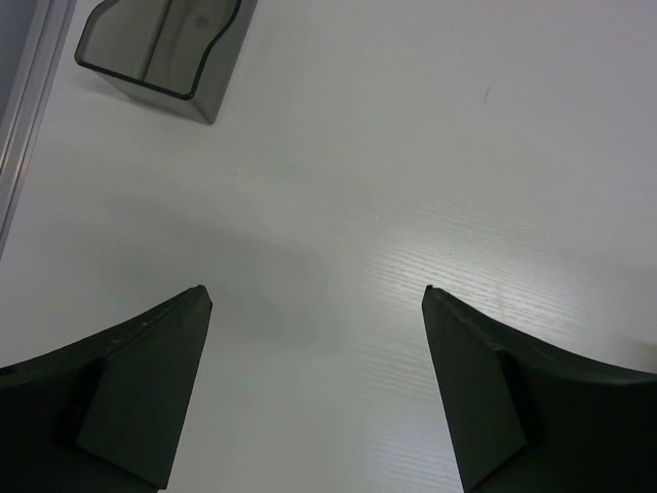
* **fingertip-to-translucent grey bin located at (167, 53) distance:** 27 centimeters
